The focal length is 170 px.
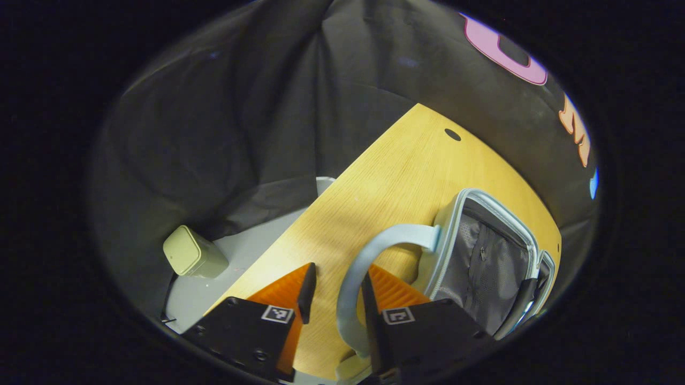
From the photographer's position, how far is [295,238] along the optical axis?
6.39 inches

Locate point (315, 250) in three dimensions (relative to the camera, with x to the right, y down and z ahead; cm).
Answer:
(-2.6, 6.0, 15.9)

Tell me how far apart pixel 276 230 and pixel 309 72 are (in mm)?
778

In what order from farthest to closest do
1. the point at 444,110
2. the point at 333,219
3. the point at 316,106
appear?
the point at 316,106 > the point at 444,110 > the point at 333,219

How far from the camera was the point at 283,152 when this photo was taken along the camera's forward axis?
1.940ft

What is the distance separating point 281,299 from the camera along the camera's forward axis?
0.08m

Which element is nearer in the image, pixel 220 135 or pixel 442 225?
pixel 442 225

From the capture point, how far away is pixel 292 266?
145 millimetres

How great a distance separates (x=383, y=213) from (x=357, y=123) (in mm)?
524

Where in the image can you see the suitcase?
[484, 256]

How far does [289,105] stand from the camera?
460 millimetres

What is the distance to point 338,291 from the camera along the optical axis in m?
0.14

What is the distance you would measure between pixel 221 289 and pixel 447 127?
45.91 inches

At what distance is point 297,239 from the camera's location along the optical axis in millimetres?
162

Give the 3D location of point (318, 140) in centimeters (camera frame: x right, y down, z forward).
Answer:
(-9.6, -26.1, 67.0)

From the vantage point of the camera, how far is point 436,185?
0.791 ft

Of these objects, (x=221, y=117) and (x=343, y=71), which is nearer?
(x=221, y=117)

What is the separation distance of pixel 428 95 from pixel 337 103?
0.32 m
